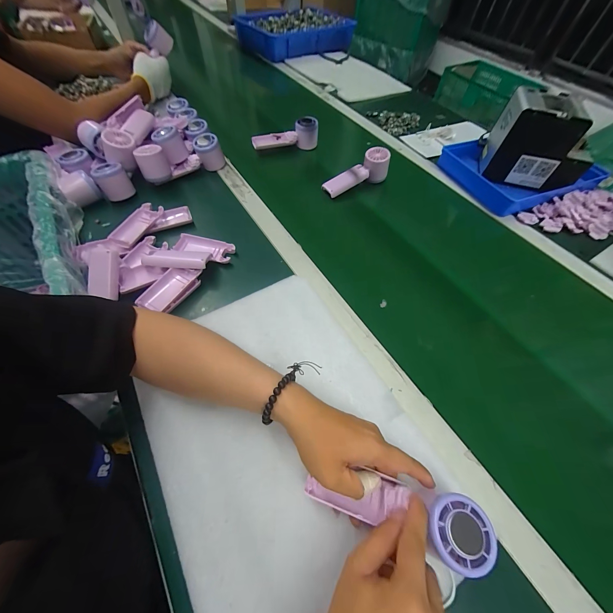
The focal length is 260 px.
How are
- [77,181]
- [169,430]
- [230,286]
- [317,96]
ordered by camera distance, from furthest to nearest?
1. [317,96]
2. [77,181]
3. [230,286]
4. [169,430]

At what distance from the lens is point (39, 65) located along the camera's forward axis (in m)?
0.788

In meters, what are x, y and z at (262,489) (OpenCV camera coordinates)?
(-0.048, 0.197, 0.283)

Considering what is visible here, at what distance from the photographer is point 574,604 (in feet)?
0.820

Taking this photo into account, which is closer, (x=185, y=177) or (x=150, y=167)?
(x=150, y=167)

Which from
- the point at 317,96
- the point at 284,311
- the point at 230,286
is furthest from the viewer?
the point at 317,96

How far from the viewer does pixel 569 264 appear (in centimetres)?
50.3

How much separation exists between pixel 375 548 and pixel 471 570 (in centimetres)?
7.9

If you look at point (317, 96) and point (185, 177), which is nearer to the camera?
point (185, 177)

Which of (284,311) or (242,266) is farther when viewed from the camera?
(242,266)

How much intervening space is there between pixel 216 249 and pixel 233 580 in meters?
0.433

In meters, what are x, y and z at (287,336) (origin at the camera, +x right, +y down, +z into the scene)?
(-0.028, 0.043, 0.379)

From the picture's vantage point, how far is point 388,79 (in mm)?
930

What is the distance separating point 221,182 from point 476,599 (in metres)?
0.743

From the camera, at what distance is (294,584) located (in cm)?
24.8

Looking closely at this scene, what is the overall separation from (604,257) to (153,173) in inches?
35.52

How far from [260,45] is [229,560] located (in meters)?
1.540

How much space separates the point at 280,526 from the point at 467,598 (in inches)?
7.37

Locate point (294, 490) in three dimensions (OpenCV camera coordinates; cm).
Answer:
(-1.3, 19.7, 28.0)

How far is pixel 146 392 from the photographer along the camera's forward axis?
32.2cm

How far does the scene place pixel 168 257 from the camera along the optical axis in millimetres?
421

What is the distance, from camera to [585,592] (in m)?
0.254

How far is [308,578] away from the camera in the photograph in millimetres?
250
